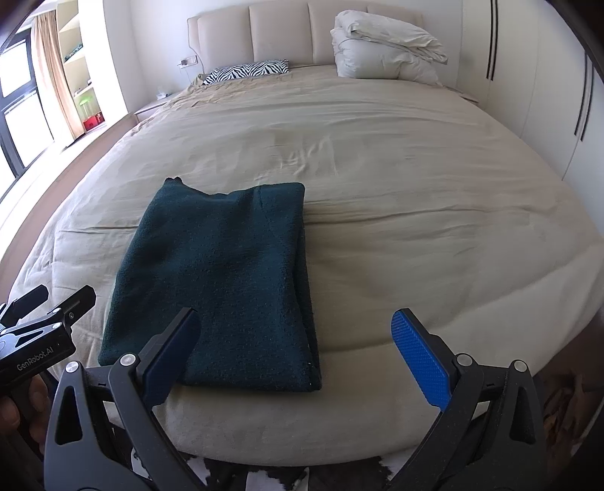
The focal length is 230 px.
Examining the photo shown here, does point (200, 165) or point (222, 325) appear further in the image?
point (200, 165)

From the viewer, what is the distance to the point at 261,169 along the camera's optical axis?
406mm

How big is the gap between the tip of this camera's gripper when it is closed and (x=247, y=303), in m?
0.080

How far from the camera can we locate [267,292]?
19.6 cm

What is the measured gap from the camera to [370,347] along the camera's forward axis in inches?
7.64

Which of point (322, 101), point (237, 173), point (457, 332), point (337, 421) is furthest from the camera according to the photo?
point (322, 101)

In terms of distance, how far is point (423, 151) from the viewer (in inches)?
17.11

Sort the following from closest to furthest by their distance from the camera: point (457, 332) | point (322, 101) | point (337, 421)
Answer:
point (337, 421) → point (457, 332) → point (322, 101)

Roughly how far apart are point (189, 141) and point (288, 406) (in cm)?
63.2

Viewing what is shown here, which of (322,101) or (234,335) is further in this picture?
(322,101)

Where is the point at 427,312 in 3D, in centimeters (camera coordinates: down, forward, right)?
(7.4, 21.0, 13.9)

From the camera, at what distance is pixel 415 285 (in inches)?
9.17

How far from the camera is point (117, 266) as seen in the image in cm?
27.5

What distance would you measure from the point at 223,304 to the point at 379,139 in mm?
476

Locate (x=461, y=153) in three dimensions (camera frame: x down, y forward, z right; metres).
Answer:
(-0.216, 0.432, 0.404)

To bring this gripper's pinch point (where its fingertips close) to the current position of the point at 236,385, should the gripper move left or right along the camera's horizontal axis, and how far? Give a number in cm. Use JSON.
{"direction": "left", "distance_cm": 4.7}

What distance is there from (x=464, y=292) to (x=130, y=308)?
37.4 cm

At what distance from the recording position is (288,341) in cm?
16.5

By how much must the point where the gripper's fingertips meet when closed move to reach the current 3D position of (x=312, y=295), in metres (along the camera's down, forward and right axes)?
(0.018, 0.107, 0.015)

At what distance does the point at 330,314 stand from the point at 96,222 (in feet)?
1.573

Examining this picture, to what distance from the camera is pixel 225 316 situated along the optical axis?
0.190 meters

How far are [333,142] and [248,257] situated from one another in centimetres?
35.1

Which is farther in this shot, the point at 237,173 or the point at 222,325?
the point at 237,173

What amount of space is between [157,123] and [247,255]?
0.894 m

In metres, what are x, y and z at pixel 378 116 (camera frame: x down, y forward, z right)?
(-0.356, 0.566, 0.233)

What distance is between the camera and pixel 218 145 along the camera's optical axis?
0.497 meters

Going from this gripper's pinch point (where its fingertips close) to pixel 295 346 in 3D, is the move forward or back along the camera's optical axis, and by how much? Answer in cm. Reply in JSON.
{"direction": "forward", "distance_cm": 3.2}
